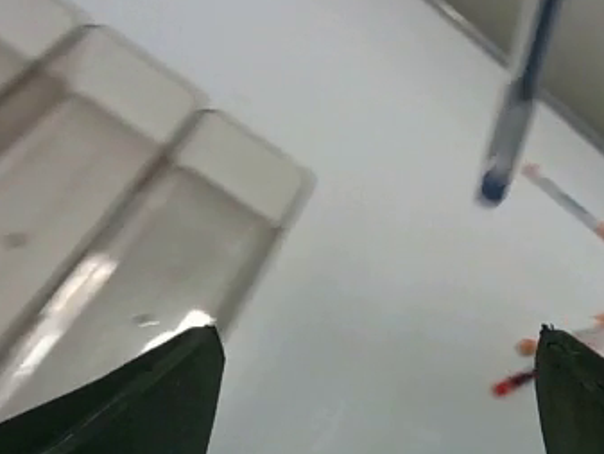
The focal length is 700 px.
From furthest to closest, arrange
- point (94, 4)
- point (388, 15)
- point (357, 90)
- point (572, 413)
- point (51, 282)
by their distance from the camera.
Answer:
point (388, 15) > point (357, 90) > point (94, 4) > point (51, 282) > point (572, 413)

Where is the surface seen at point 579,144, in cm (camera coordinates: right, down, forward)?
(29.1, -8.7, 70.7)

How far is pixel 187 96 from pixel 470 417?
28.3 centimetres

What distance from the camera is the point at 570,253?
612 millimetres

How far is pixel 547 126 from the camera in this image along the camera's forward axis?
2.293 ft

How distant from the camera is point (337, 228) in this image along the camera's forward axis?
513 millimetres

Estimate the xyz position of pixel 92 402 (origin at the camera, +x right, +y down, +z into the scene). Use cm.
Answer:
(-3.0, 2.5, 10.5)

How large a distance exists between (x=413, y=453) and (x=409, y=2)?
0.451m

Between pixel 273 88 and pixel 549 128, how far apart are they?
1.012 feet

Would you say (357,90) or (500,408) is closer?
(500,408)

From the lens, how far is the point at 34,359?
0.381m

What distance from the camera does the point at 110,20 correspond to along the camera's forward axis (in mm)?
523

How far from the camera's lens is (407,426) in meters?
0.452

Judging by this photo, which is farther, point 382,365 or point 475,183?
point 475,183

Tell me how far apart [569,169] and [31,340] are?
51.3 centimetres

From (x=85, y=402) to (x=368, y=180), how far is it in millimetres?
457

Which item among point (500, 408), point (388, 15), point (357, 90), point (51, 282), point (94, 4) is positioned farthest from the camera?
point (388, 15)

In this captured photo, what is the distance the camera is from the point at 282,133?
53.8cm

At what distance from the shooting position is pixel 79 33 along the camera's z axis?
1.430ft

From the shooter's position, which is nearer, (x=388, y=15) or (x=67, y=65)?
(x=67, y=65)

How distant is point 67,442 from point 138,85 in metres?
0.384

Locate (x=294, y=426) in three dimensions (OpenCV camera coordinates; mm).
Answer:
(-4, 119, 421)

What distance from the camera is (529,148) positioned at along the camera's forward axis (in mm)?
665
